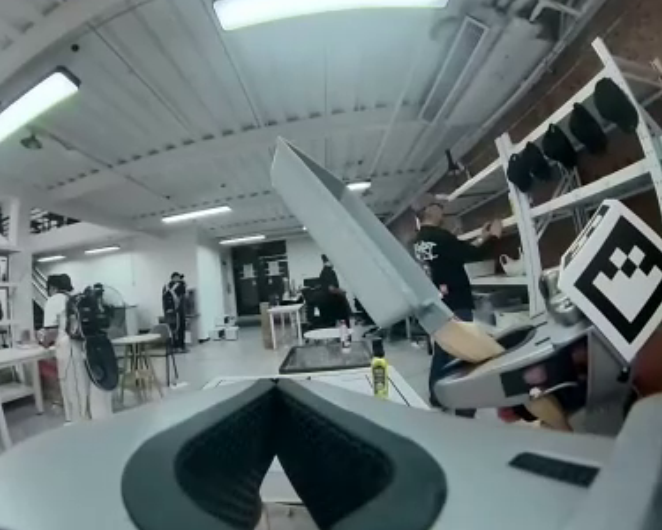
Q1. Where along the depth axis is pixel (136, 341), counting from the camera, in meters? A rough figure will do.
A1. 2.6 metres.

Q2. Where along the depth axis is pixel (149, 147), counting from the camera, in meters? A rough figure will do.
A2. 2.5 metres.

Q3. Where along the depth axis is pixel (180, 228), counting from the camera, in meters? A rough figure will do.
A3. 4.4 metres.

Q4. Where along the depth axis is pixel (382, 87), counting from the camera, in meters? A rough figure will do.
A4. 2.4 metres.

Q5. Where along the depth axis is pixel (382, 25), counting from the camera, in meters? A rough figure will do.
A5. 1.6 metres.

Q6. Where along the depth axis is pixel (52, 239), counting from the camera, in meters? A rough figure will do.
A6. 3.7 metres.

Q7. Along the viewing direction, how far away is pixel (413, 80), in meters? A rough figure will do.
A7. 2.3 metres.

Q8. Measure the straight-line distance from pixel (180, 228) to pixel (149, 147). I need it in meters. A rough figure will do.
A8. 2.2 metres.

